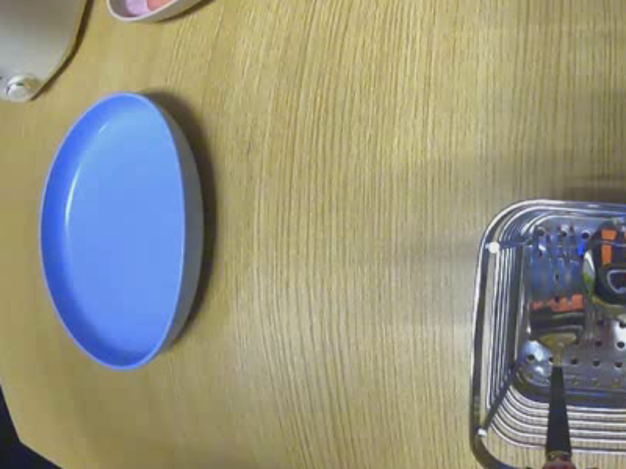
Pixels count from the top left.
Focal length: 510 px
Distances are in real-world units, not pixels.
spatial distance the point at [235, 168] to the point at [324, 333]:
132 millimetres
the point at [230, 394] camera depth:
343 millimetres
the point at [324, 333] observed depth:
297 millimetres
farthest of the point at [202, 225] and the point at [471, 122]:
the point at [202, 225]
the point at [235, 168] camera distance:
334 millimetres
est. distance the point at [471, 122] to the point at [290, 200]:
118 millimetres
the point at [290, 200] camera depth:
309 millimetres
